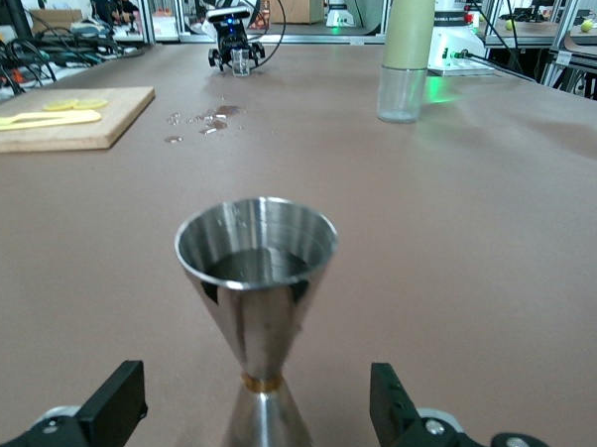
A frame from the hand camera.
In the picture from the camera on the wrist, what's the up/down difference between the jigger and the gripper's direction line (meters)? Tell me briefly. The gripper's vertical error to the jigger, expressed in its own frame, is 0.053m up.
